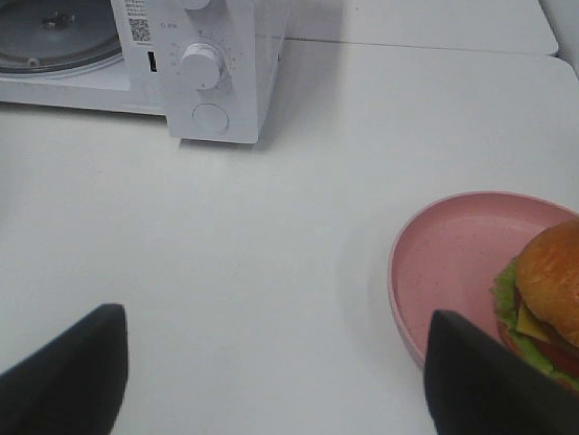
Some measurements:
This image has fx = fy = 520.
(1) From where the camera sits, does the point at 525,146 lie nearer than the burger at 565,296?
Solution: no
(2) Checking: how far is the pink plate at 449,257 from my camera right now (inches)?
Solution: 17.2 inches
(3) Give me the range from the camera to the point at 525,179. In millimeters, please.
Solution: 513 millimeters
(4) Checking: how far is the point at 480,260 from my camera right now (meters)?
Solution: 0.436 meters
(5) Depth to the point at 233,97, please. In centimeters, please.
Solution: 48.9 centimeters
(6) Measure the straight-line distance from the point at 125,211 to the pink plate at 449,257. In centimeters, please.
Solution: 28.9 centimeters
